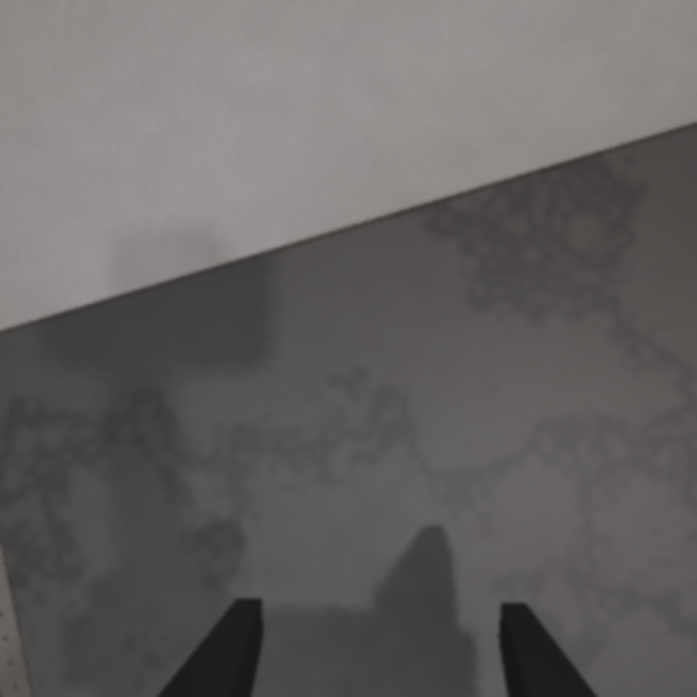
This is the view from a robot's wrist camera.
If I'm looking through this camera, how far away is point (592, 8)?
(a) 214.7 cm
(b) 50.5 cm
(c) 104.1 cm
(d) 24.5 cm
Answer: (c)
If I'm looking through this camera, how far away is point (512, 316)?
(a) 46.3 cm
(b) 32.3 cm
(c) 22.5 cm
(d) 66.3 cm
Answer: (c)
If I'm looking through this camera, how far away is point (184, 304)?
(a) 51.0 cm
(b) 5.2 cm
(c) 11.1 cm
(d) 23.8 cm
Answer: (d)
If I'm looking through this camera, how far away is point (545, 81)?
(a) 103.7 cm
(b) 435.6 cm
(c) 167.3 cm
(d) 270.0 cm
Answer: (a)
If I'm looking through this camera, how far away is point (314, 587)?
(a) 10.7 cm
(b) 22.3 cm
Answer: (b)
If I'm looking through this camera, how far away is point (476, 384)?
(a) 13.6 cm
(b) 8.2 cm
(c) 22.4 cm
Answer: (c)
